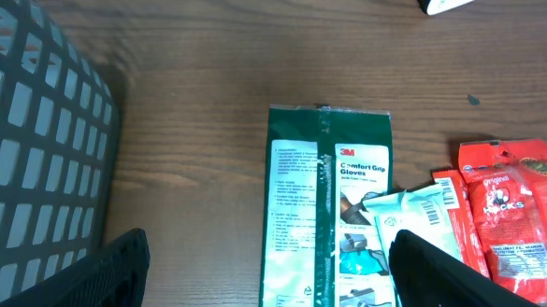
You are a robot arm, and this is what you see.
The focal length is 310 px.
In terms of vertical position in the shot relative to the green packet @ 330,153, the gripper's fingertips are further down.
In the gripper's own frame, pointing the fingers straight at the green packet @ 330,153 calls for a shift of 2.7 inches to the right and 3.5 inches down.
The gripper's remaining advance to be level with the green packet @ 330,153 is 8.7 inches.
